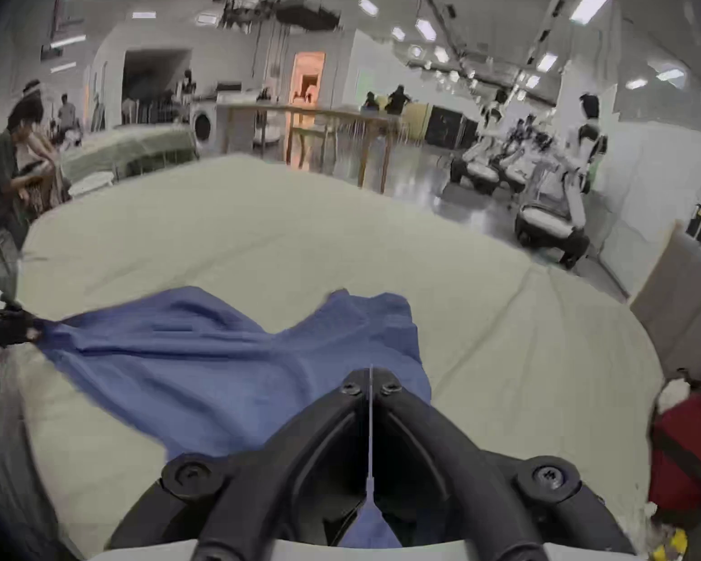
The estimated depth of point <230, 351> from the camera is 0.312 meters.
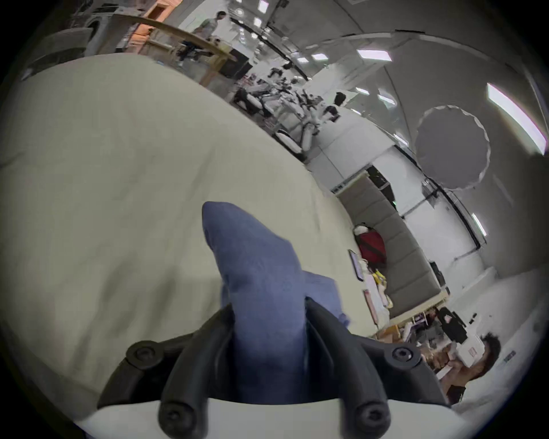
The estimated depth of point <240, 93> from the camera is 2.731 meters.
